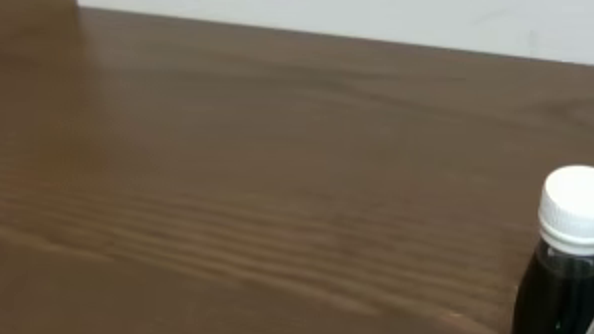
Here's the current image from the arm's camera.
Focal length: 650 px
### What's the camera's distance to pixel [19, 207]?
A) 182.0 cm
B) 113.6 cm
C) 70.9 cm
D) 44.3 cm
D) 44.3 cm

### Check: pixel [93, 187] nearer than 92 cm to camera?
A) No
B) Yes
B) Yes

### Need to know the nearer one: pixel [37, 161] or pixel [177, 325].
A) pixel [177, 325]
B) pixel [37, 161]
A) pixel [177, 325]

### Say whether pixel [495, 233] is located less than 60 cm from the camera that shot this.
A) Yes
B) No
A) Yes

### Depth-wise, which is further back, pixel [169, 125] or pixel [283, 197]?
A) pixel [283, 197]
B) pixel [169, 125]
B) pixel [169, 125]

